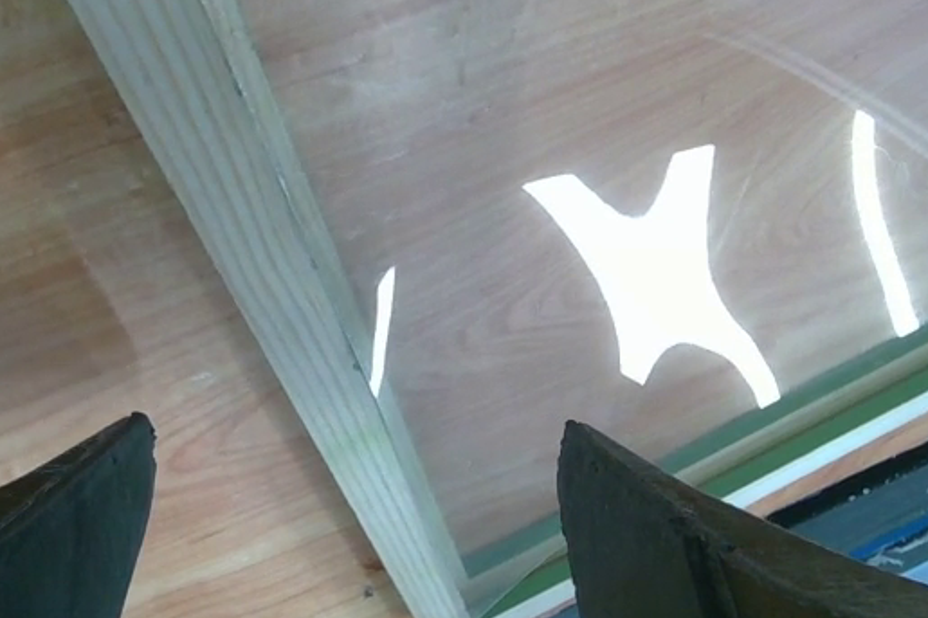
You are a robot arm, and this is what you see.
The gap between the jaw tips and the pane is about 10 cm.
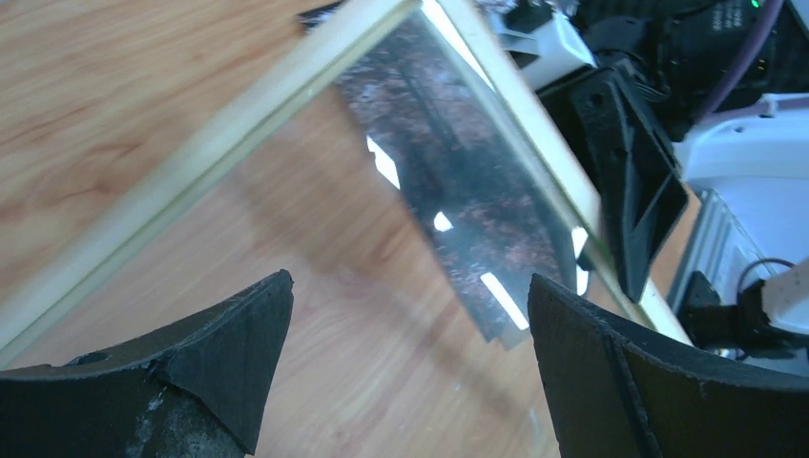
The gap between the jaw tips and the pane at 385,200 is about 28 cm.
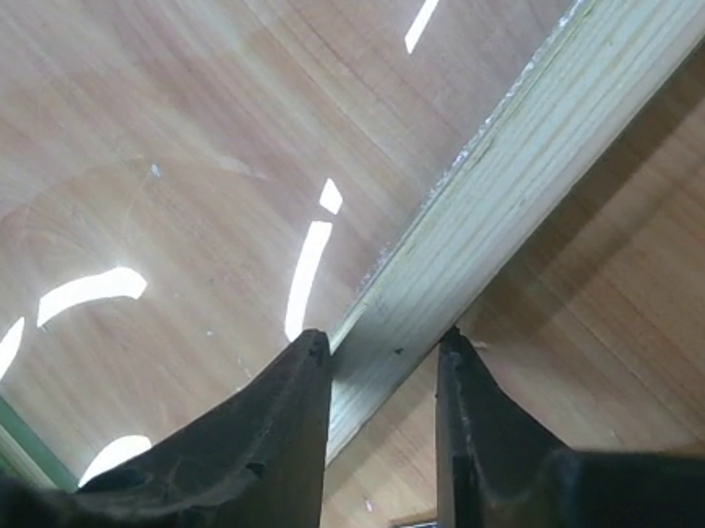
The gap between the jaw tips and the pane at 124,90 is about 9 cm.
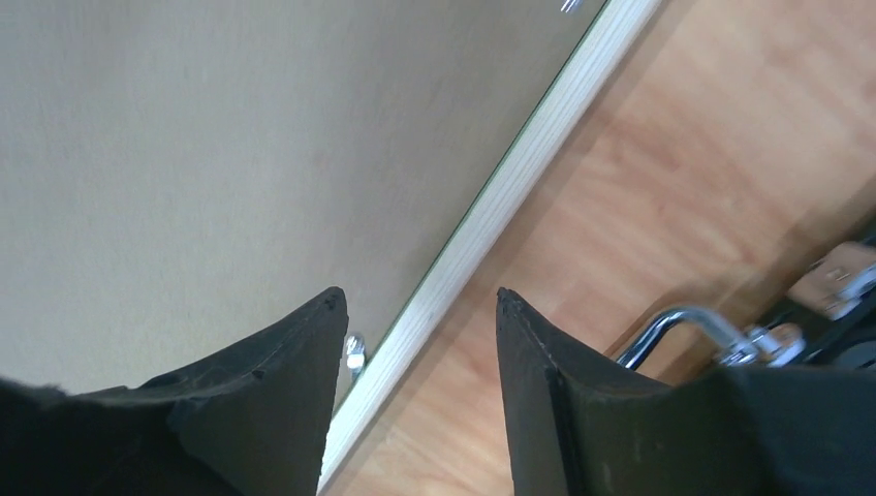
The gap between the jaw tips and the small metal clip at 828,289 is about 16 cm.
